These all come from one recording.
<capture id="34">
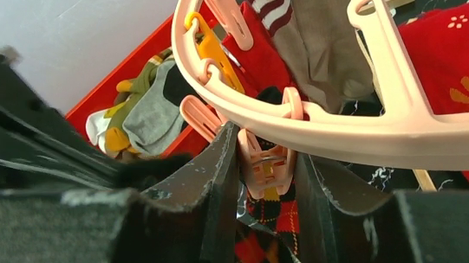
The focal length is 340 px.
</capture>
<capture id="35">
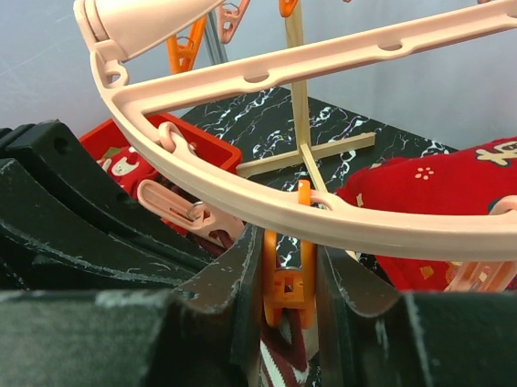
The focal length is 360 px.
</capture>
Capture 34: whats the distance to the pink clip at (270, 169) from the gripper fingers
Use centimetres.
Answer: roughly 2.2 centimeters
